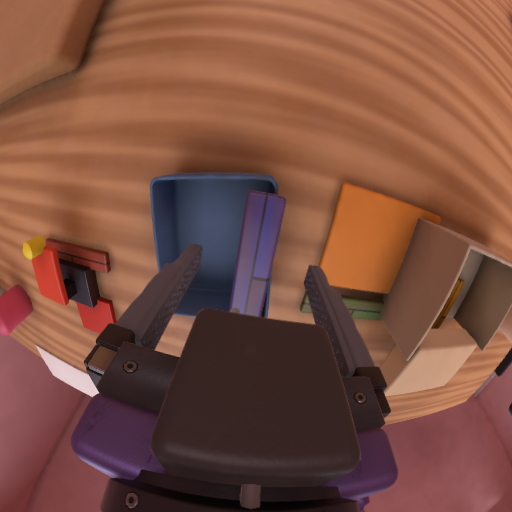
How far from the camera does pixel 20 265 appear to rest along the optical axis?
256 mm

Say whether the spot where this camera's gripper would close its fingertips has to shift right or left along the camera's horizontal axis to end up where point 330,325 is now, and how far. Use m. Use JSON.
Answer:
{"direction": "right", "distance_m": 0.039}

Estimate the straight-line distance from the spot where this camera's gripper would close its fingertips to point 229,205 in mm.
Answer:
72

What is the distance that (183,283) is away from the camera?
12.3 centimetres

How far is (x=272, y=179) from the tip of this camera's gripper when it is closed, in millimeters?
65

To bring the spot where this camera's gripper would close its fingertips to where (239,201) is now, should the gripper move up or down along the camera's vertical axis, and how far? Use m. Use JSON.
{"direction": "up", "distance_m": 0.058}

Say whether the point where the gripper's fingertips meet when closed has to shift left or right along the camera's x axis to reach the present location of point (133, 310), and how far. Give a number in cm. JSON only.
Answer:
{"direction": "left", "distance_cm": 5.1}

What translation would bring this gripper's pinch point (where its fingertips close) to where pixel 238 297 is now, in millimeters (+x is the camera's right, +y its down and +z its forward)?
(-13, 27, 12)

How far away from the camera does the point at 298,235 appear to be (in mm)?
220

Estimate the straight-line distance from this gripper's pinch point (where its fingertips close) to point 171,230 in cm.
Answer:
9.4

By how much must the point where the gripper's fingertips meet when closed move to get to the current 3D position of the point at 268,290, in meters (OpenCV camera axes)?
(0.012, 0.023, 0.020)

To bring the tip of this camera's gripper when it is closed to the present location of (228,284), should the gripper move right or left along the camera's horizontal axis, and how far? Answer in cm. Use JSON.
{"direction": "left", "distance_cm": 2.9}

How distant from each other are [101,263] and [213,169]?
7.09 inches

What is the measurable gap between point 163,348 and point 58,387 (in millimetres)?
2005

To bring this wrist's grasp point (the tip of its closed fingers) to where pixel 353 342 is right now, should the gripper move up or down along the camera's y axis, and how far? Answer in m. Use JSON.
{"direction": "down", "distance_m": 0.033}

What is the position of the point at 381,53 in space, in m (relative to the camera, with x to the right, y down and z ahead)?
(0.129, -0.209, 0.136)

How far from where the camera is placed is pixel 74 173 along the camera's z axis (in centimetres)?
19.6

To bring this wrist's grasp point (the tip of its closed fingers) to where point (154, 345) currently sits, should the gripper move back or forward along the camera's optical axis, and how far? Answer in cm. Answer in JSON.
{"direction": "back", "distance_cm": 8.2}

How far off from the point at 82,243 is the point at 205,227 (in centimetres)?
18.0

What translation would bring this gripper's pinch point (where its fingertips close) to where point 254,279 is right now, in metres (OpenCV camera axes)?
(0.000, 0.012, 0.005)
